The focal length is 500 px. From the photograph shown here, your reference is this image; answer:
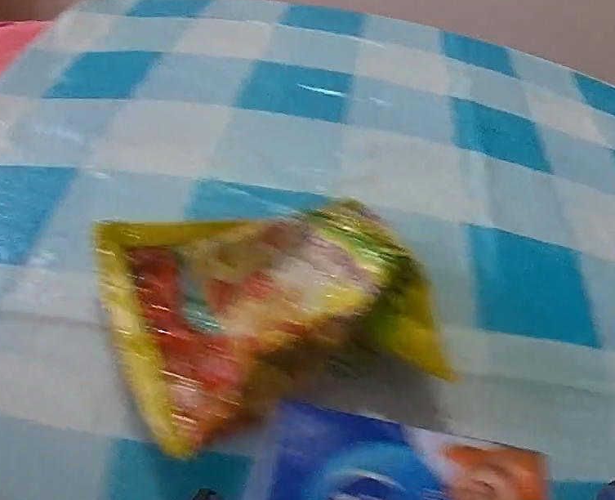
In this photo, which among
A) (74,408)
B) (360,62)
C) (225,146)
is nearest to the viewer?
(74,408)

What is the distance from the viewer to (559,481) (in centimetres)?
13.3

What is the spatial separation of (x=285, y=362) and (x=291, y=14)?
0.29 meters

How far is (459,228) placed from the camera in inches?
8.08

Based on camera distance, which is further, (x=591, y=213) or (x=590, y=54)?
(x=590, y=54)

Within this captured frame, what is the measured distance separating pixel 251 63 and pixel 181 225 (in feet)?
0.51

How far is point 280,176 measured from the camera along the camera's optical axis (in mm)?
212

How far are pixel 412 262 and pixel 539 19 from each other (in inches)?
52.36

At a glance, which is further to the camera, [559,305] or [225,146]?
[225,146]

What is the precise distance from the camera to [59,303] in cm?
15.9

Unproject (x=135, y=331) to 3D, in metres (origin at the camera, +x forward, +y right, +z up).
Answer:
(0.133, -0.048, -0.020)

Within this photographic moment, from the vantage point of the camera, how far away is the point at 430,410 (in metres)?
0.15

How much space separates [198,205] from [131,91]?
10.1 cm

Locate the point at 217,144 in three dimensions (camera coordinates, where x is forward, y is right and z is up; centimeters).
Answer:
(22.2, -4.1, 4.8)

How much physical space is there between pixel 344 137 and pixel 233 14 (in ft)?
0.53

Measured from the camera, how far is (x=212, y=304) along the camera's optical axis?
0.461 ft

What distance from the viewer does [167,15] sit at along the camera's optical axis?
0.32 m

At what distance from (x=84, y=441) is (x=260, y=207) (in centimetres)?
10.8

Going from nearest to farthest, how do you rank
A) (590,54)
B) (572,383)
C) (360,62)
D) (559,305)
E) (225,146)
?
(572,383)
(559,305)
(225,146)
(360,62)
(590,54)

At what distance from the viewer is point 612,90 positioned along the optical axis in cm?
35.7

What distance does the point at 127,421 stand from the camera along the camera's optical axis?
0.442 feet

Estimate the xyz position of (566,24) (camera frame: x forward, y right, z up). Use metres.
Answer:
(1.139, 0.648, 0.652)

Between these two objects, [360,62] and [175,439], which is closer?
[175,439]
